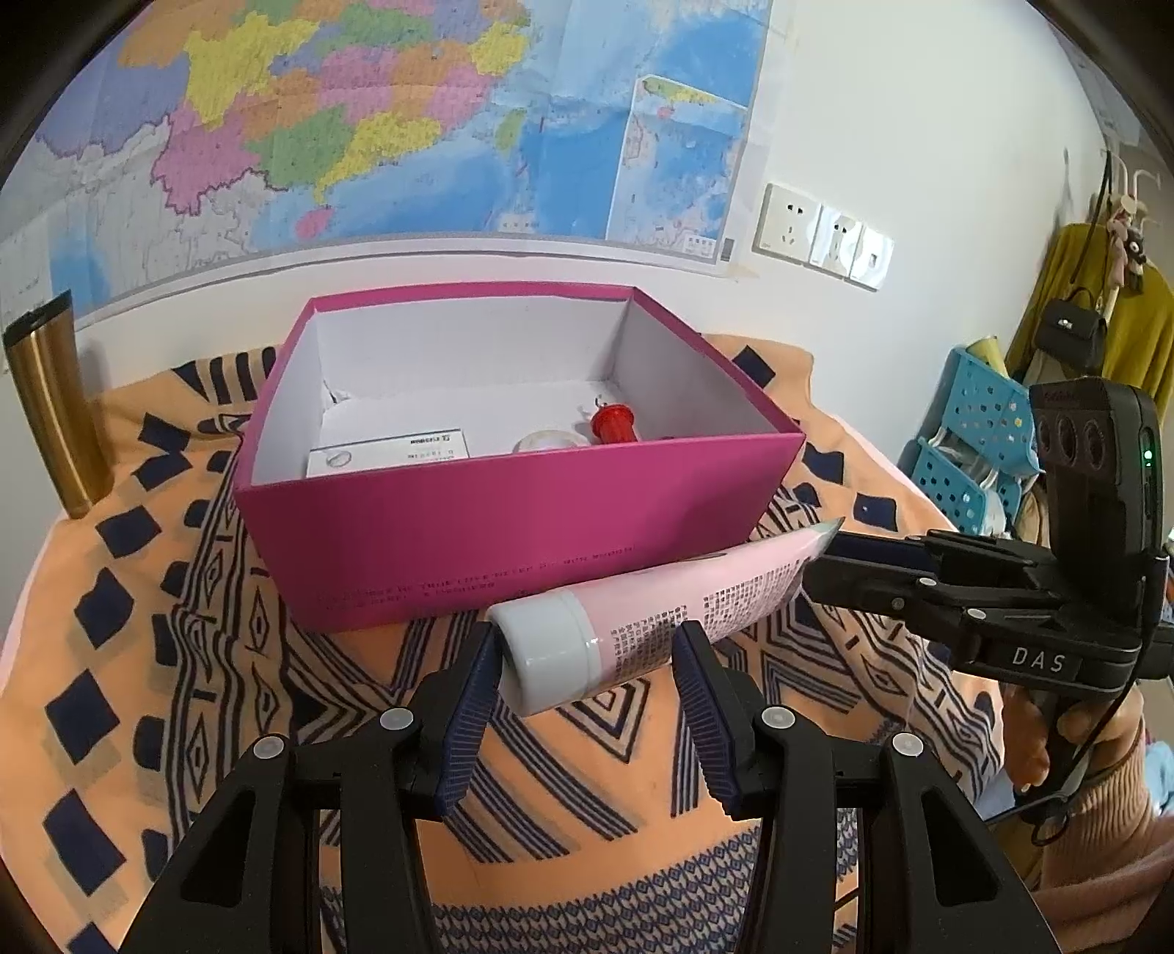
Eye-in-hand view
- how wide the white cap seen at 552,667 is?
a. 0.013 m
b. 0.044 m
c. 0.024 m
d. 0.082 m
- c
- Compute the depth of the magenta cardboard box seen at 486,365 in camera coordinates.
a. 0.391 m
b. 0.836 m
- a
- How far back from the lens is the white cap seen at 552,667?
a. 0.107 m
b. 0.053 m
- a
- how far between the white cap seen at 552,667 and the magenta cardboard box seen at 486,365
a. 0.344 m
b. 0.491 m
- a
